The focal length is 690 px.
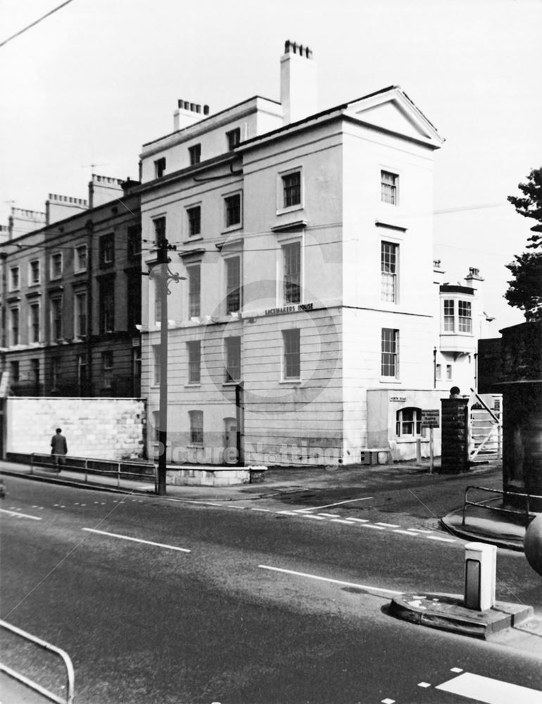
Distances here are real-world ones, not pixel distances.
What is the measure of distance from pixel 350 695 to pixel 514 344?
12047 millimetres

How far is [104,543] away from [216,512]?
17.2 ft

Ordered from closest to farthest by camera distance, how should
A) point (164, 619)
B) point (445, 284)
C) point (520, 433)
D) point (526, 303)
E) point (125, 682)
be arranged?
point (125, 682) → point (164, 619) → point (526, 303) → point (520, 433) → point (445, 284)

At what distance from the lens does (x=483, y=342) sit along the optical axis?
21469 millimetres

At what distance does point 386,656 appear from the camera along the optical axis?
7.83m

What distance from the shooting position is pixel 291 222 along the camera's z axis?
110ft

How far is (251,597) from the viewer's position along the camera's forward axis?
1029cm

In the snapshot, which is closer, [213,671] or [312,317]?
[213,671]

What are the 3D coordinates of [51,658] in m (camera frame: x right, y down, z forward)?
(-2.52, 3.52, 7.91)

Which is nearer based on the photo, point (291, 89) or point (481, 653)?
point (481, 653)

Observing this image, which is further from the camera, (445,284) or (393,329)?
(445,284)

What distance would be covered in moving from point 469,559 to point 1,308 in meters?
7.65

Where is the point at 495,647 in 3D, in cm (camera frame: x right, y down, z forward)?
(268, 353, 824)

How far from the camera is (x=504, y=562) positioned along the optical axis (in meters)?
13.0

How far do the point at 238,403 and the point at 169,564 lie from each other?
21.4 m

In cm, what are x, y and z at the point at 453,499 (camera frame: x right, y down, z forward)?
(550, 444, 2078)

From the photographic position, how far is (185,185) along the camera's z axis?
123ft

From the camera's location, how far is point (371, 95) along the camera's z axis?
1213 inches

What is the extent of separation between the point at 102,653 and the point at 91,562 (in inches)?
189

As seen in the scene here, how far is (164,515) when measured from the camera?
18.8 metres

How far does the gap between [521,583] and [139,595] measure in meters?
6.27

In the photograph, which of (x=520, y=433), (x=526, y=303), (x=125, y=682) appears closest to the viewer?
(x=125, y=682)

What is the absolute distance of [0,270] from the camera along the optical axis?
31.8 ft
